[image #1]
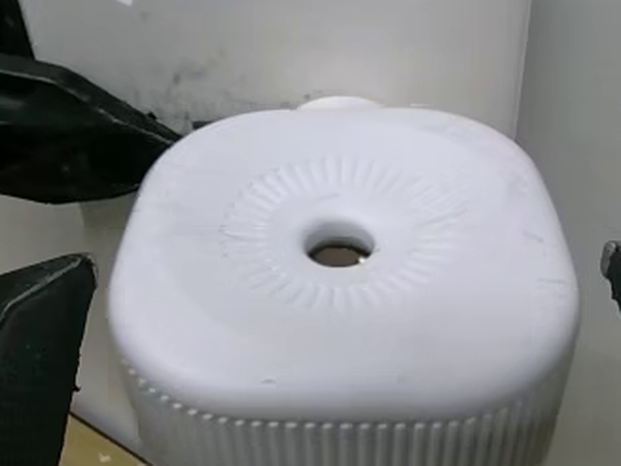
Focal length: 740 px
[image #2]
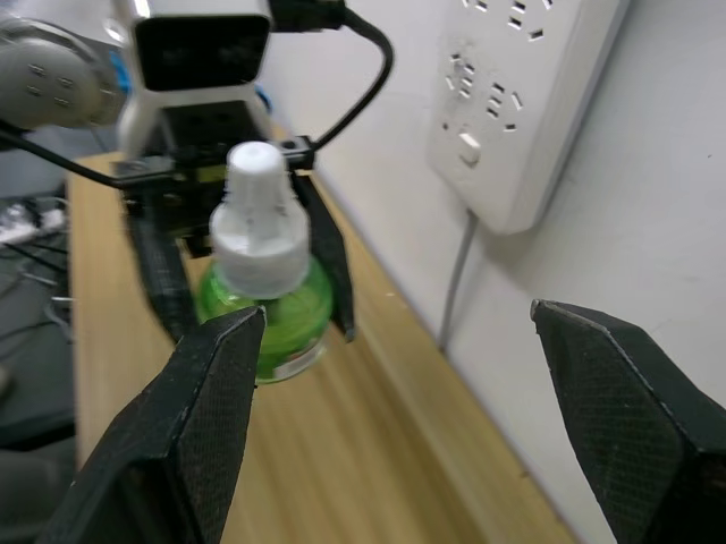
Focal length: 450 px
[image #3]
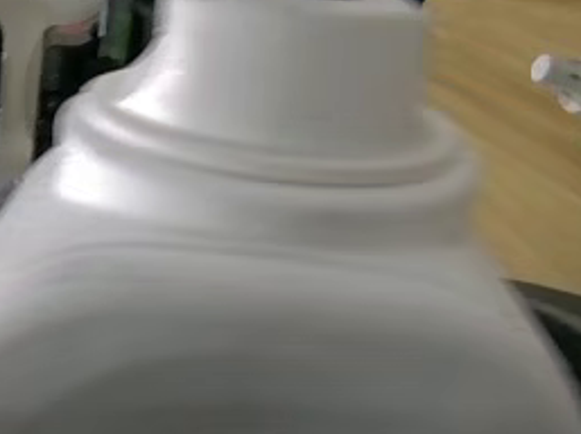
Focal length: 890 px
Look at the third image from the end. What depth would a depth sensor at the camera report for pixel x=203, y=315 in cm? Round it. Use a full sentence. Pixel x=203, y=315 is at a depth of 9cm.
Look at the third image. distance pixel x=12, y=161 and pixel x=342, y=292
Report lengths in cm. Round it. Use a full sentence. From pixel x=12, y=161 to pixel x=342, y=292 it is 16cm.
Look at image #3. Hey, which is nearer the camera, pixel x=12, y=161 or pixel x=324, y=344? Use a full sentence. Checking pixel x=12, y=161 against pixel x=324, y=344, the one with less depth is pixel x=324, y=344.
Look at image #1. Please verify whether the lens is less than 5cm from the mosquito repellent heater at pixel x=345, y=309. no
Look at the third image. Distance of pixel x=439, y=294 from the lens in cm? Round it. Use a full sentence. From where the picture was taken, pixel x=439, y=294 is about 7cm away.
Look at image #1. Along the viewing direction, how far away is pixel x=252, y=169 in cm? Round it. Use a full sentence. The range from the camera to pixel x=252, y=169 is 11cm.
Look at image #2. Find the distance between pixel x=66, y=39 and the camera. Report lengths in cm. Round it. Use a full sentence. The range from the camera to pixel x=66, y=39 is 21cm.
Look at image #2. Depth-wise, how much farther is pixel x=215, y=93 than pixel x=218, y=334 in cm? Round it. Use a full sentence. Pixel x=215, y=93 sits deeper in the scene than pixel x=218, y=334, by 9cm.
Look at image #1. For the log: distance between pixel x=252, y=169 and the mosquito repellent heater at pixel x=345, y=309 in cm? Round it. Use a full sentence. The distance separating pixel x=252, y=169 and the mosquito repellent heater at pixel x=345, y=309 is roughly 3cm.
